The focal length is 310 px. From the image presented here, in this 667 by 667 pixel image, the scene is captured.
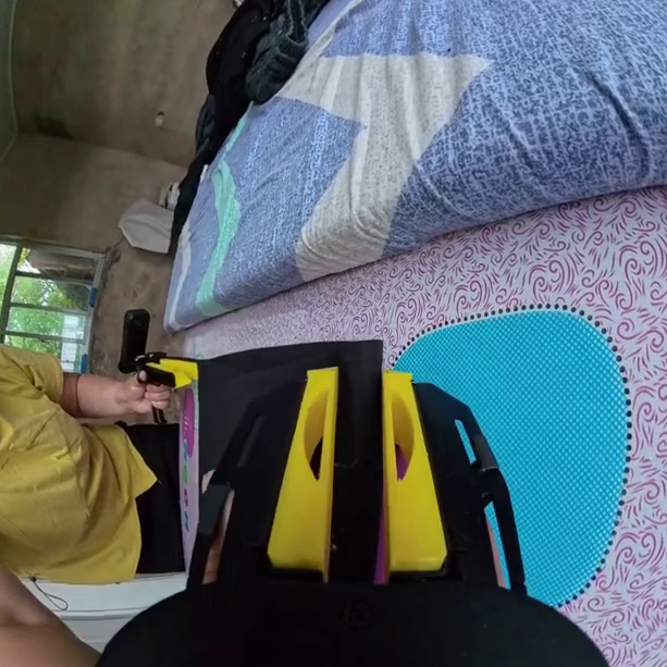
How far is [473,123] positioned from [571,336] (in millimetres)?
103

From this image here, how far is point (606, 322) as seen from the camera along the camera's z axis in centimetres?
10.1

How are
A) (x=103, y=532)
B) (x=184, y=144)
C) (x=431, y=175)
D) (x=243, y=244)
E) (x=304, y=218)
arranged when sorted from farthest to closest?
(x=184, y=144) → (x=103, y=532) → (x=243, y=244) → (x=304, y=218) → (x=431, y=175)

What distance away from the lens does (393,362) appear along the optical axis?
0.198m

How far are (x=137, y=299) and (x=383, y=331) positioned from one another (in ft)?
10.050

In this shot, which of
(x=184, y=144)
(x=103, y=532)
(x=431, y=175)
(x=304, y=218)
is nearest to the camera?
(x=431, y=175)

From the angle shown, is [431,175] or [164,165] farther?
[164,165]

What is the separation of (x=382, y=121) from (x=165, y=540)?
3.323 feet

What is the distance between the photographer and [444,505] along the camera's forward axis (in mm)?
63

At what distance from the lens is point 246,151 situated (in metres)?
0.384

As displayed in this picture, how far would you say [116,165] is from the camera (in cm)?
247.0

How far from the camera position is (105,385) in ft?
1.846

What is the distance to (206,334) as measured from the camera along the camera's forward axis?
0.573m

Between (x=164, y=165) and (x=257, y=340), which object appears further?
(x=164, y=165)

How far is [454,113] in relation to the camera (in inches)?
4.63

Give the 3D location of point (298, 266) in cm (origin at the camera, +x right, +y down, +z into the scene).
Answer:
(-2.7, -5.3, 23.7)

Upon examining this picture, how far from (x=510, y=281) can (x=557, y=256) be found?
28mm

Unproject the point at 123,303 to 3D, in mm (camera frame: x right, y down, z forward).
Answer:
(-1969, -342, 2534)

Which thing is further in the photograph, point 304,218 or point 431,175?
point 304,218

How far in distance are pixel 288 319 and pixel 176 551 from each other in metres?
0.841

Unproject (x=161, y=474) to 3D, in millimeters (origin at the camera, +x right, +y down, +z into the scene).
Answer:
(-482, 370, 713)

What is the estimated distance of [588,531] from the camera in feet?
0.278

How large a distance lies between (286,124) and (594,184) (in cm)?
29.2
